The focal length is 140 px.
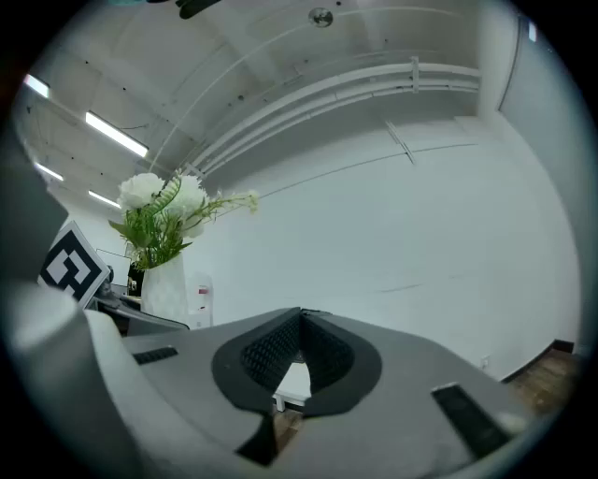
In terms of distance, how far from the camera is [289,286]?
118.6cm

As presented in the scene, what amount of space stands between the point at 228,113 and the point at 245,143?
2.732 feet

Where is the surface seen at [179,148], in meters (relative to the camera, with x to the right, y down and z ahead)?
(-2.377, -1.764, 2.013)

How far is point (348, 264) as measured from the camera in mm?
1051

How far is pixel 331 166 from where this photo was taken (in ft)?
4.634

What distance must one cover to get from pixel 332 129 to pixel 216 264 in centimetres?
235.5

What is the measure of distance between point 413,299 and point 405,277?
169mm

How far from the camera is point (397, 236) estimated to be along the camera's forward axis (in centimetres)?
96.2

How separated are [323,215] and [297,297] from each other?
74.9 centimetres

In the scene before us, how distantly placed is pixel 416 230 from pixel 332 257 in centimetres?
70.6

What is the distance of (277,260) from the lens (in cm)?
131.5

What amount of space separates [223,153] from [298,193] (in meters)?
1.221

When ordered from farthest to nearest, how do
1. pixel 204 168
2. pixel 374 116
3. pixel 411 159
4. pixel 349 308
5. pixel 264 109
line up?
pixel 204 168
pixel 374 116
pixel 264 109
pixel 411 159
pixel 349 308

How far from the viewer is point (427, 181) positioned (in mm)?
960

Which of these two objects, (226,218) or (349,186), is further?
(226,218)

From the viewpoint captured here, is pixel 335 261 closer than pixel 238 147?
Yes

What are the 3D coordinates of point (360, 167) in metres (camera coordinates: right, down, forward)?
(0.604, -0.695, 1.270)

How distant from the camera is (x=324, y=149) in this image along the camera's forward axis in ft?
5.044

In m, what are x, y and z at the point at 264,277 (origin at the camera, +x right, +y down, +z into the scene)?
(-0.337, 0.387, 1.312)

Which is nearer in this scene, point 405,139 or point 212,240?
point 405,139

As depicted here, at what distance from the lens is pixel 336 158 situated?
142.0 centimetres

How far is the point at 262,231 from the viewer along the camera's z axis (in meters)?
1.503

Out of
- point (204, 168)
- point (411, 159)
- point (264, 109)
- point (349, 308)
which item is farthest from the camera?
point (204, 168)
